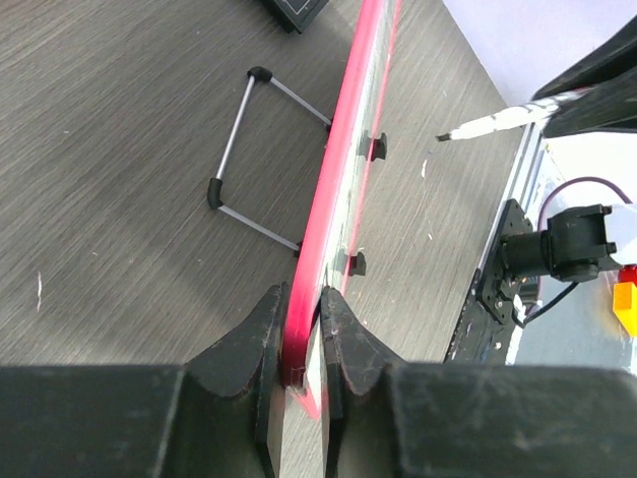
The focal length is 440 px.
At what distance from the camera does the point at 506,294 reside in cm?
61.7

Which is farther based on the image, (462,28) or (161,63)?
(462,28)

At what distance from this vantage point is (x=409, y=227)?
20.88 inches

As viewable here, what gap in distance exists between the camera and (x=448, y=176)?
604mm

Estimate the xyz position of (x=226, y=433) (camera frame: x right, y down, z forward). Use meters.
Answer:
(-0.011, 0.023, 0.051)

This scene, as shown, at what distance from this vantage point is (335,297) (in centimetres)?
13.1

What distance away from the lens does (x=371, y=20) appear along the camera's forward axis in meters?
0.138

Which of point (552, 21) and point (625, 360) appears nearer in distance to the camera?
point (552, 21)

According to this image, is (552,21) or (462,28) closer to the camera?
(552,21)

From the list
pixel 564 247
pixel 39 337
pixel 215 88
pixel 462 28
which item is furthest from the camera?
pixel 462 28

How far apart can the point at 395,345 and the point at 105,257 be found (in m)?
0.307

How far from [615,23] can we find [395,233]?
0.479m

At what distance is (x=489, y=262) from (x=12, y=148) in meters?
0.557

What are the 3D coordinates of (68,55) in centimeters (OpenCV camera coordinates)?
(-18.3, -13.5, 31.6)

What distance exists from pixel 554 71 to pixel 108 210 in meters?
0.730

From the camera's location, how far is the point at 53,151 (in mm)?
298

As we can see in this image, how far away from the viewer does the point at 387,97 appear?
1.797 feet

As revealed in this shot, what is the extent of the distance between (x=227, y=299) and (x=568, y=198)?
0.754 meters

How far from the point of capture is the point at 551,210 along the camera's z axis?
2.600 ft

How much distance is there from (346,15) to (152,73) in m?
0.275

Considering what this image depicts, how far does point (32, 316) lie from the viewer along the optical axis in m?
0.273

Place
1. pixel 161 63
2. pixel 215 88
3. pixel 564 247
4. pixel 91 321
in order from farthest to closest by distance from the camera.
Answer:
1. pixel 564 247
2. pixel 215 88
3. pixel 161 63
4. pixel 91 321

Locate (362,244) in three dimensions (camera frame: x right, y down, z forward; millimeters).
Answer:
(46, 6, 472)
